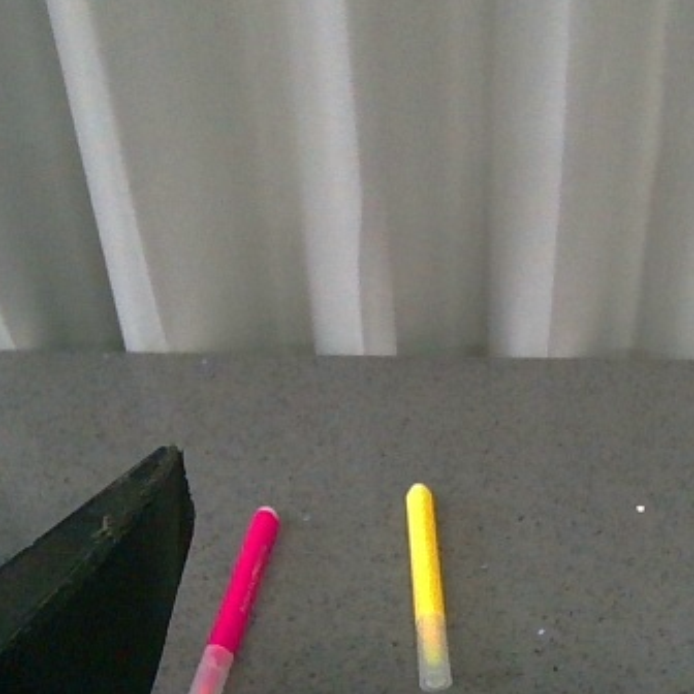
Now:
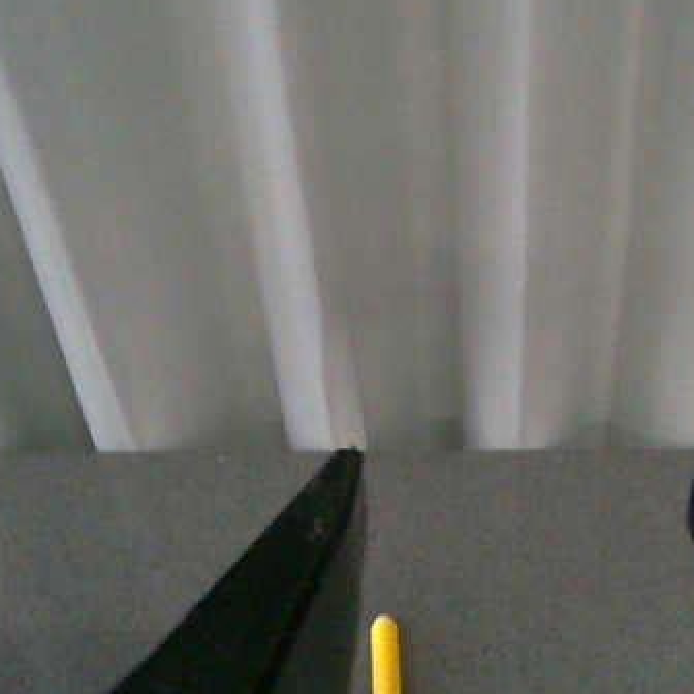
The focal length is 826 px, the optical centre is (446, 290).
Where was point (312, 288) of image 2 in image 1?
[354, 173]
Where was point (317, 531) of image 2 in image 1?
on the gripper
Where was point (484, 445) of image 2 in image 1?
[512, 354]
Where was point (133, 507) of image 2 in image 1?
[165, 396]
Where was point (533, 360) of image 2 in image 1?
[566, 260]
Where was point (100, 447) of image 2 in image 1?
[130, 346]
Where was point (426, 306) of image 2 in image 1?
[461, 207]
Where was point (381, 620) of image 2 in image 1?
[417, 489]
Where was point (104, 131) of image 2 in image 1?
[160, 6]
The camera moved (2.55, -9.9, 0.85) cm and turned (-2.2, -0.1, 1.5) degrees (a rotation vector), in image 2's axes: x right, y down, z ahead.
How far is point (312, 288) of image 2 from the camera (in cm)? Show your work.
In image 1: (354, 173)
Lens distortion: small
Without the rotation = (354, 173) rotated by (2.2, 0.1, -1.5) degrees = (351, 143)
Disparity in y = 143 − 288 = -145 px
Pixels from centre = 143 − 290 = -147 px
Depth = (focal length × move down − pixels from centre × move ahead) / disparity = (826 × (-9.9) − (-147) × 0.85) / (-145) = (-8177.4 − (-124.95)) / (-145) = -8052.45 / (-145) = 55.5 cm
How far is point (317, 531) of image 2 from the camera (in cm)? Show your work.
In image 1: it moves with the camera, so can't triangulate
Depth by eye ≈ 8.2 cm
